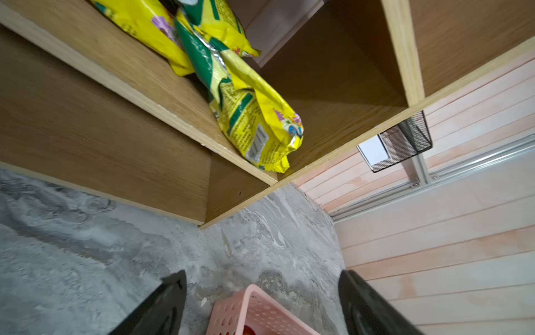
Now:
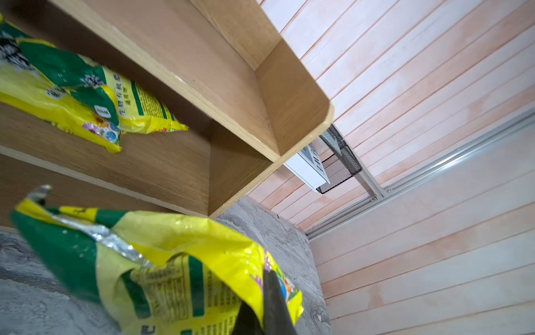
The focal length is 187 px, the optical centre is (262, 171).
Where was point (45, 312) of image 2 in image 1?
[78, 282]
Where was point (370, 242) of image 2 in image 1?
[405, 231]
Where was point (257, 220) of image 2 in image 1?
[289, 196]
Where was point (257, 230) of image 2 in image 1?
[289, 207]
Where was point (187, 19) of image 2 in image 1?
out of view
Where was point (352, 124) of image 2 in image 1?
hidden
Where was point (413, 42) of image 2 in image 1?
out of view
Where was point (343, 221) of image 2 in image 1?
[375, 206]
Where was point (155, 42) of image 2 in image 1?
out of view
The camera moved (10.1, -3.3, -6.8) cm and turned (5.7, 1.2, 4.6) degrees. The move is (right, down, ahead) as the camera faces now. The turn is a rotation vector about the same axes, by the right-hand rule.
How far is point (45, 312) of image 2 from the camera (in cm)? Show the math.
In image 1: (78, 282)
Lens distortion: small, but non-square pixels can throw off triangulation
Estimated depth: about 23.8 cm
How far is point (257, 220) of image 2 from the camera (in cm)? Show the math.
In image 1: (289, 196)
Lens distortion: small
With the camera's turn undone = (289, 196) rotated by (-5.7, -1.2, -4.6) degrees = (288, 213)
Parallax in x = 288 - 257 = 31 px
Pixels from centre = 288 - 262 = 26 px
Depth = (focal length * move right - pixels from centre * move ahead) / parallax = (187 * 10.1 - 26 * (-6.8)) / 31 = (1888.7 - (-176.8)) / 31 = 2065.5 / 31 = 66.6 cm
